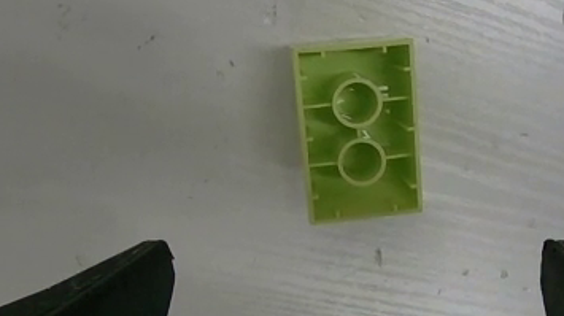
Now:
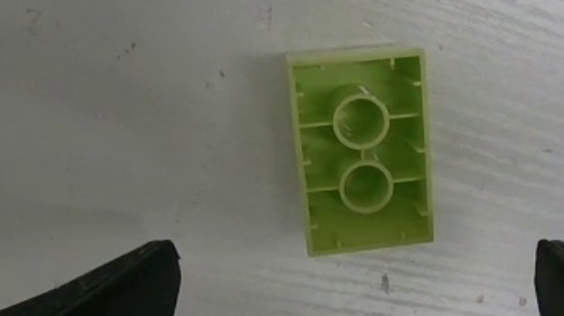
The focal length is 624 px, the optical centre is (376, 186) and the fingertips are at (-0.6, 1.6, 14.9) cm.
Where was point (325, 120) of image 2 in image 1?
[326, 102]
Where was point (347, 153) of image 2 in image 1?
[344, 131]
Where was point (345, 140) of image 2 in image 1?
[343, 120]
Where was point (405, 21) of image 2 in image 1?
[396, 17]
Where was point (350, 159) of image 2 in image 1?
[347, 137]
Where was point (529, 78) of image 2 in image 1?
[507, 69]
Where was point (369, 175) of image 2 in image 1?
[364, 151]
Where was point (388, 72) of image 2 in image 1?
[381, 59]
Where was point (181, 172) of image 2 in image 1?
[194, 152]
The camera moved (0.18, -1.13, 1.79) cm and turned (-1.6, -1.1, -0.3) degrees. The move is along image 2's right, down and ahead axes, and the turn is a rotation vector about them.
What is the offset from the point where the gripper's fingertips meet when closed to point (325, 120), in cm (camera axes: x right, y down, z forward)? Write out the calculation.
Same point in image 1: (326, 102)
Lens distortion: small
Corrected for the turn = (326, 102) rotated by (1.6, 1.1, 0.3) degrees = (338, 84)
Parallax in y = 84 − 120 = -36 px
Pixels from centre = 84 − 186 = -102 px
Depth = (focal length × move down − pixels from centre × move ahead) ÷ parallax = (624 × (-1.13) − (-102) × 1.79) ÷ (-36) = (-705.12 − (-182.58)) ÷ (-36) = -522.54 ÷ (-36) = 14.5 cm
Right of the camera = (x − centre x) × depth ÷ focal length = (325 − 376) × 14.5 ÷ 624 = -1.2 cm
Down from the camera = (y − centre y) × depth ÷ focal length = (120 − 186) × 14.5 ÷ 624 = -1.5 cm
Offset = (right, down, depth) − fingertips = (-1.2, -1.5, 14.5) − (-0.6, 1.6, 14.9) = (-0.6, -3.1, -0.4) cm
Between the fingers? no
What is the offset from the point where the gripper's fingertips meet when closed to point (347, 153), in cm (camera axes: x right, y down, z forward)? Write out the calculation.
Same point in image 1: (344, 131)
Lens distortion: small
Corrected for the turn = (344, 131) rotated by (1.6, 1.1, 0.3) degrees = (356, 113)
Parallax in y = 113 − 153 = -40 px
Pixels from centre = 113 − 186 = -73 px
Depth = (focal length × move down − pixels from centre × move ahead) ÷ parallax = (624 × (-1.13) − (-73) × 1.79) ÷ (-40) = (-705.12 − (-130.67)) ÷ (-40) = -574.45 ÷ (-40) = 14.4 cm
Right of the camera = (x − centre x) × depth ÷ focal length = (347 − 376) × 14.4 ÷ 624 = -0.7 cm
Down from the camera = (y − centre y) × depth ÷ focal length = (153 − 186) × 14.4 ÷ 624 = -0.8 cm
Offset = (right, down, depth) − fingertips = (-0.7, -0.8, 14.4) − (-0.6, 1.6, 14.9) = (-0.1, -2.4, -0.5) cm
Between the fingers? no
